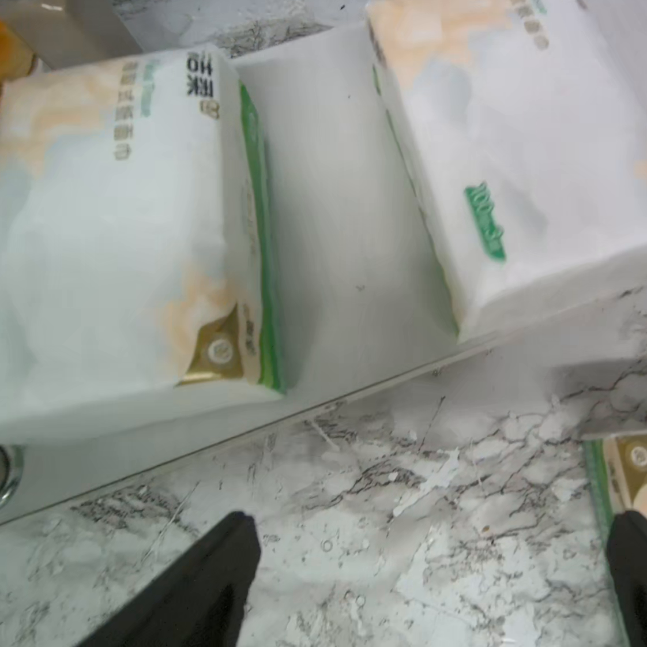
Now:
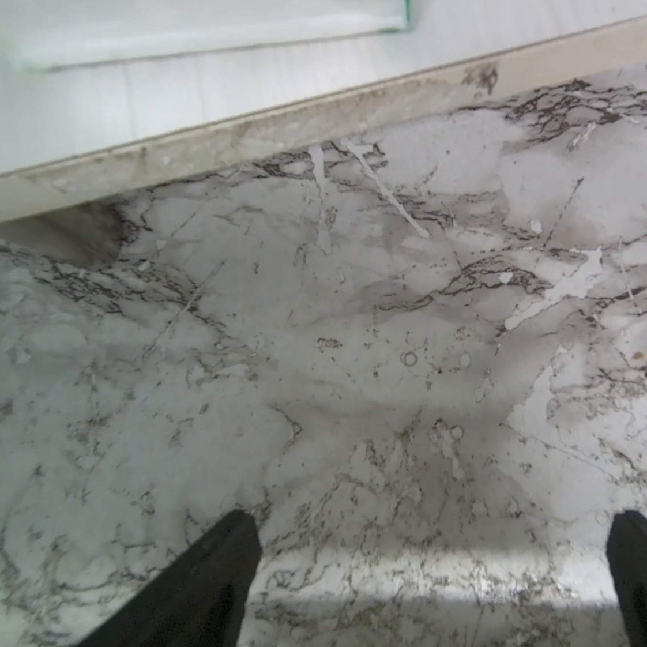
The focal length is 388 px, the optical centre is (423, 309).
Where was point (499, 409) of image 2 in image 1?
[389, 579]
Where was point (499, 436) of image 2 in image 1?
[390, 600]
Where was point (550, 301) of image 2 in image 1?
[424, 492]
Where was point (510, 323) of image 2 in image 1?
[396, 511]
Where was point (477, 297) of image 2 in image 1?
[373, 493]
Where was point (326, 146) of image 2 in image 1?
hidden
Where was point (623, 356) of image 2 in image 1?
[476, 529]
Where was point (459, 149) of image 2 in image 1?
hidden
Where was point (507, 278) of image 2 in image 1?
[393, 477]
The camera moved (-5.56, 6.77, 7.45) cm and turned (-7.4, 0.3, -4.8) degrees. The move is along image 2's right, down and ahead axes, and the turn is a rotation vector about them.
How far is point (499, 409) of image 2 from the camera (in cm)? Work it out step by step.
Match in image 1: (389, 579)
Lens distortion: small, but non-square pixels can throw off triangulation
Depth ≈ 14.1 cm
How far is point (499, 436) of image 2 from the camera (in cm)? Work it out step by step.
Match in image 1: (390, 600)
Lens distortion: small, but non-square pixels can throw off triangulation
Depth ≈ 13.9 cm
